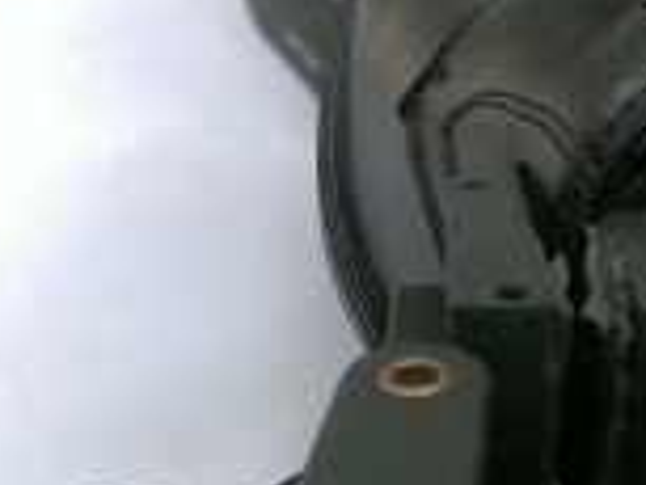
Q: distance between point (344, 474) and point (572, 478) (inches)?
Looks like 1.4 inches.
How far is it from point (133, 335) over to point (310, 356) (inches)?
The distance is about 2.3 inches.
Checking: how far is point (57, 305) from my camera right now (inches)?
Looks like 12.4 inches.
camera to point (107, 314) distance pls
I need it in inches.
The depth is 12.3 inches.
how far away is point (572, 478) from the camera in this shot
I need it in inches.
Around 3.6 inches.
